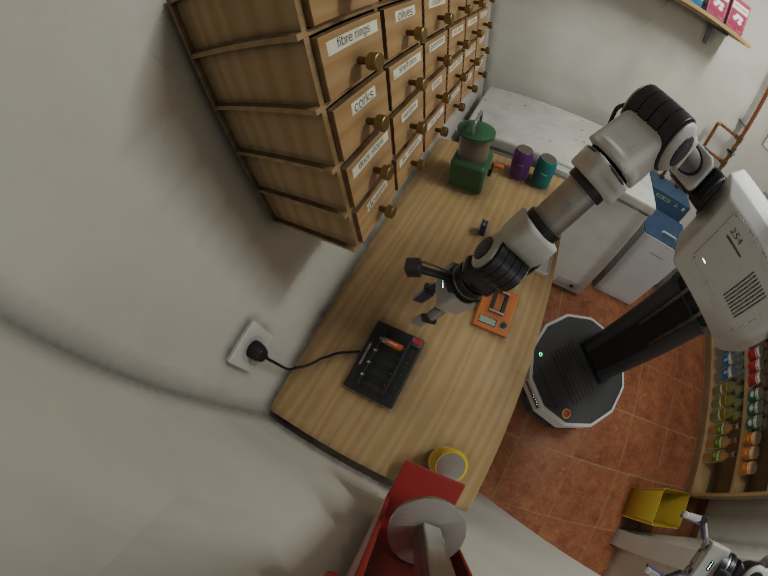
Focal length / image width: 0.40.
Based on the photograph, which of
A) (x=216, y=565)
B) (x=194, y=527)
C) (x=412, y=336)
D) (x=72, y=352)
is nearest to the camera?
(x=216, y=565)

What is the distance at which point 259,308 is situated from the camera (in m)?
0.495

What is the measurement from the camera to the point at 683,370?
1.277 m

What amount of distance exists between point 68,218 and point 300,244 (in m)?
0.401

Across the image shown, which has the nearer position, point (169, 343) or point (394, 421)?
point (169, 343)

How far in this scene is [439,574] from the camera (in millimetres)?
112

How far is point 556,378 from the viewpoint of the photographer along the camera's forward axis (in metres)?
1.179

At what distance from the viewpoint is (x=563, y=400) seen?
3.702 ft

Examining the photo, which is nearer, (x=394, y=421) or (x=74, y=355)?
(x=74, y=355)

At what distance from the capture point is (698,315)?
551mm

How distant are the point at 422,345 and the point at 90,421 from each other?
0.612 metres

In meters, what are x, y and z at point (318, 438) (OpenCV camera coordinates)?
(-0.143, 0.328, 0.596)

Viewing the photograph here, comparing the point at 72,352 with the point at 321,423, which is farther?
the point at 321,423

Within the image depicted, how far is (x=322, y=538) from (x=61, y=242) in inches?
14.12

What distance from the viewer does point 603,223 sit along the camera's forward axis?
3.592ft

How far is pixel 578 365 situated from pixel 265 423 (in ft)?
4.334

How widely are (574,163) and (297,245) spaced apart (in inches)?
18.21

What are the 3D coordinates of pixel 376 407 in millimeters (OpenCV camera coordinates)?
(-16, 258, 621)

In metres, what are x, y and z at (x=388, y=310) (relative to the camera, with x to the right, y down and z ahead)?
(0.011, 0.054, 0.725)

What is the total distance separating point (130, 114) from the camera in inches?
6.92

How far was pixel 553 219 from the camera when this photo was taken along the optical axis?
13.18 inches

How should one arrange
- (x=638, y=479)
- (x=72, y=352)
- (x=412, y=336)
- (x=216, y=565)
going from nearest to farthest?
(x=216, y=565), (x=72, y=352), (x=412, y=336), (x=638, y=479)

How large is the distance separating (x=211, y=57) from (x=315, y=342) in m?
0.614
